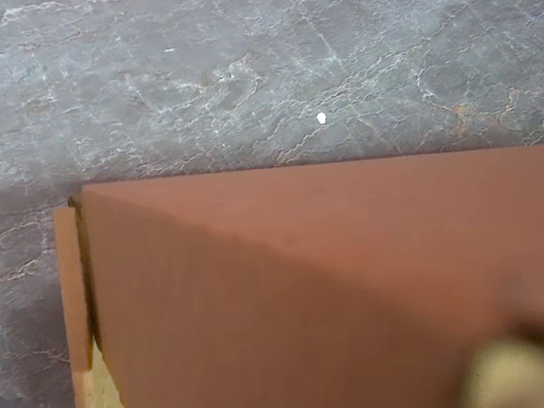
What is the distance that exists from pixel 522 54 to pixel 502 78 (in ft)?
0.116

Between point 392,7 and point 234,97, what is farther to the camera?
point 392,7

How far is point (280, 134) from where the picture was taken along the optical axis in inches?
11.05

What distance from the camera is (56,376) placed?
0.167 meters

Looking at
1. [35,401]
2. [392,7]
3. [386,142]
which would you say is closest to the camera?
[35,401]

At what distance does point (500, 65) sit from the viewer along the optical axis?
38.5 cm

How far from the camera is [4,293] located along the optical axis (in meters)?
0.174

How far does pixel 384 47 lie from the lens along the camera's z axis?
1.161ft

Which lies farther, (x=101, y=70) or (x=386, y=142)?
(x=386, y=142)

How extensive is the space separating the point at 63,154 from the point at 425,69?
24.6cm

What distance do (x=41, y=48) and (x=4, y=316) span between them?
0.156 m

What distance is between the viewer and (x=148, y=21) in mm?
292

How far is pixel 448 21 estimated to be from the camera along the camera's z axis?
394mm

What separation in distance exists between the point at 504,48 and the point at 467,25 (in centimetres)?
2.8

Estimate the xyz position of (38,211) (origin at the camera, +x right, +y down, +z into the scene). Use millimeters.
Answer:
(-110, 3, 199)

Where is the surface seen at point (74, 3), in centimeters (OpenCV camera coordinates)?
(-12.4, -12.0, 27.7)

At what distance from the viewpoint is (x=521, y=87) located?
37.8 centimetres

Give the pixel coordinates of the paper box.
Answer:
(358,269)
